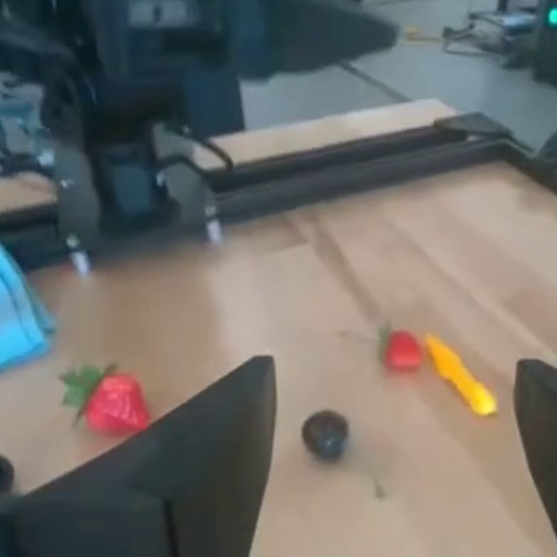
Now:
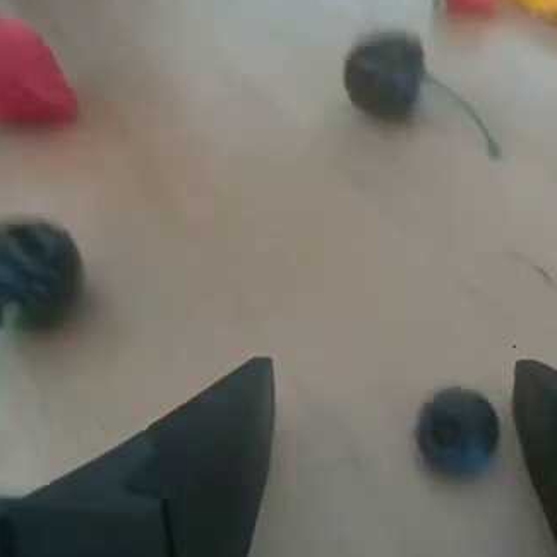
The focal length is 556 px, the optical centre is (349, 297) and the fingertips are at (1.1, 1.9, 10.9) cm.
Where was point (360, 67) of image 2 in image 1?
[310, 431]
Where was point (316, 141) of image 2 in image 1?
[279, 470]
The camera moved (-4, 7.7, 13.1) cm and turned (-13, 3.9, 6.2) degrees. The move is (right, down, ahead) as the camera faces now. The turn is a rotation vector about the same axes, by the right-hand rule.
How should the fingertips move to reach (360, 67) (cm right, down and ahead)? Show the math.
Match in image 1: (310, 431)
Lens distortion: small
Without the rotation = (310, 431) rotated by (13, -3.9, -6.2) degrees = (281, 308)
Shift in y = 308 - 67 = 241 px
Pixels from centre = 308 - 297 = 11 px
Depth = (focal length * move down - pixels from centre * move ahead) / shift = (556 * 7.7 - 11 * 13.1) / 241 = (4281.2 - 144.1) / 241 = 4137.1 / 241 = 17.2 cm
Right of the camera = (x - centre x) * depth / focal length = (360 - 349) * 17.2 / 556 = 0.3 cm
Down from the camera = (y - centre y) * depth / focal length = (67 - 297) * 17.2 / 556 = -7.1 cm
Offset = (right, down, depth) - fingertips = (0.3, -7.1, 17.2) - (1.1, 1.9, 10.9) = (-0.8, -9.0, 6.3) cm
Would the fingertips close on that exact spot? no
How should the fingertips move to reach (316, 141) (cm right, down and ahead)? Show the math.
Match in image 1: (279, 470)
Lens distortion: small
Without the rotation = (279, 470) rotated by (13, -3.9, -6.2) degrees = (256, 348)
Shift in y = 348 - 141 = 207 px
Pixels from centre = 348 - 297 = 51 px
Depth = (focal length * move down - pixels from centre * move ahead) / shift = (556 * 7.7 - 51 * 13.1) / 207 = (4281.2 - 668.1) / 207 = 3613.1 / 207 = 17.5 cm
Right of the camera = (x - centre x) * depth / focal length = (316 - 349) * 17.5 / 556 = -1.0 cm
Down from the camera = (y - centre y) * depth / focal length = (141 - 297) * 17.5 / 556 = -4.9 cm
Offset = (right, down, depth) - fingertips = (-1.0, -4.9, 17.5) - (1.1, 1.9, 10.9) = (-2.1, -6.8, 6.6) cm
Would the fingertips close on that exact spot? no
